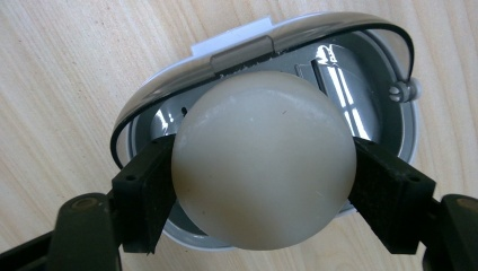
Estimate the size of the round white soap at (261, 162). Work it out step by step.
Actual size ~ 6.1 cm
Edge pixels: (198, 226), (326, 98)
Size in the image = sqrt((326 - 198)**2 + (226 - 98)**2) = 181 px
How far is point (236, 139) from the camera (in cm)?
7.5
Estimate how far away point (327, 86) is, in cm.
12.1
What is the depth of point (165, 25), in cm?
13.5
